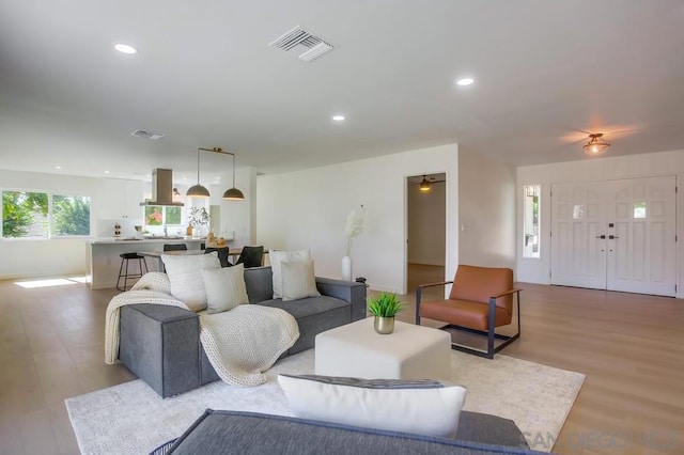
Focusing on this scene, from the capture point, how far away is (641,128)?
15.7 ft

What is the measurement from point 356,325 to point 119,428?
1675 mm

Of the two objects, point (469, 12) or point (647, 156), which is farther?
point (647, 156)

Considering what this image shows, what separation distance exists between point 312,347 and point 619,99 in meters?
4.03

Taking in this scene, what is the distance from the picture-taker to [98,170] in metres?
8.32

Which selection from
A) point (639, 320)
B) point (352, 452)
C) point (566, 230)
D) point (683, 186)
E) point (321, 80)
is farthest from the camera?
point (566, 230)

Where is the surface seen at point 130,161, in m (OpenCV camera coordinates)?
(-4.30, -1.34, 7.29)

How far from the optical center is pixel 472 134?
5094 millimetres

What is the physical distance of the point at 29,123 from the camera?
4.64 m

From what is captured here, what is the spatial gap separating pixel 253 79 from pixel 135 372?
104 inches

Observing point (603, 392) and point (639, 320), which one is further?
point (639, 320)

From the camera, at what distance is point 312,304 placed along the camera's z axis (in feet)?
11.8

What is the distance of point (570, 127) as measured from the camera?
4750 millimetres

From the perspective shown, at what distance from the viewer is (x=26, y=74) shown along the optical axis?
3131mm

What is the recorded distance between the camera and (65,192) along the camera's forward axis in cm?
902

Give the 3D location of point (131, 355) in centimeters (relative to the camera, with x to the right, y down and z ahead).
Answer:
(-169, 103, 288)

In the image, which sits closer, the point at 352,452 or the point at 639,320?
the point at 352,452

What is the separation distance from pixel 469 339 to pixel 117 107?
462 cm

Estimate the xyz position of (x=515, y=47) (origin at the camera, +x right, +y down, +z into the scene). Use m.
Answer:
(1.27, -1.32, 2.62)

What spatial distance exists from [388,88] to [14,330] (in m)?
4.96

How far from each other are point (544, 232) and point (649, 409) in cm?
577

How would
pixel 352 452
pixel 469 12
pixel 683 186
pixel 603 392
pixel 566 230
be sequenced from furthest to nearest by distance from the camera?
1. pixel 566 230
2. pixel 683 186
3. pixel 603 392
4. pixel 469 12
5. pixel 352 452

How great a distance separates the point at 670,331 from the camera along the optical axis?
4164 mm
